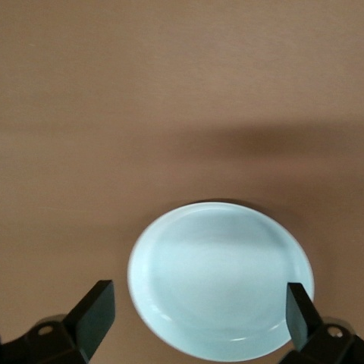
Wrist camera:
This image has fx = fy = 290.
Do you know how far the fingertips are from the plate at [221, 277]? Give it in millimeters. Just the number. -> 145
